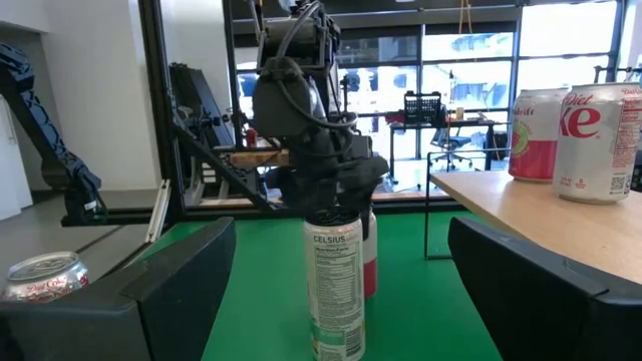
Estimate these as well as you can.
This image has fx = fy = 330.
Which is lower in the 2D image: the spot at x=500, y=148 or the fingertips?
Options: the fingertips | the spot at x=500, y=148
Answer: the fingertips
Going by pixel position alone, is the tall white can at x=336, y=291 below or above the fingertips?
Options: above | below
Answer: below
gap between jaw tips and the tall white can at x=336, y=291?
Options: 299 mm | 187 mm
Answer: 187 mm
